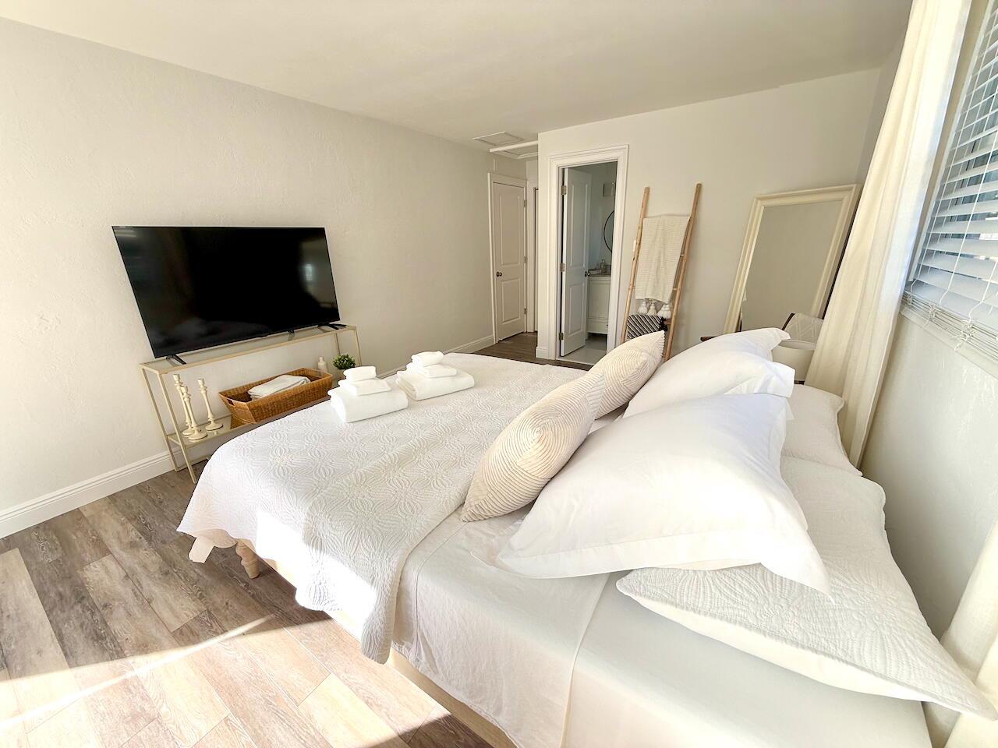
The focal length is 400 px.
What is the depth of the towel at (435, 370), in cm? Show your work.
Edge pixels: (406, 369), (458, 372)
Physical size ≈ 28.0 cm
Size in the image = √((458 - 406)² + (372 - 369)²) = 52 px
Depth = focal length × physical size / size in the image = 400 × 28.0 / 52 = 215.4 cm
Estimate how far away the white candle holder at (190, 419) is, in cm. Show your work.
Edge pixels: (179, 384), (201, 439)
Physical size ≈ 36.8 cm
Size in the image = √((201 - 179)² + (439 - 384)²) = 59 px
Depth = focal length × physical size / size in the image = 400 × 36.8 / 59 = 249.5 cm
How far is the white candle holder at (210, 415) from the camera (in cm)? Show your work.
Edge pixels: (198, 379), (219, 429)
Physical size ≈ 35.1 cm
Size in the image = √((219 - 198)² + (429 - 379)²) = 54 px
Depth = focal length × physical size / size in the image = 400 × 35.1 / 54 = 260.0 cm
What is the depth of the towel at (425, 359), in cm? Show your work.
Edge pixels: (411, 360), (443, 357)
Physical size ≈ 17.9 cm
Size in the image = √((443 - 411)² + (360 - 357)²) = 32 px
Depth = focal length × physical size / size in the image = 400 × 17.9 / 32 = 223.7 cm
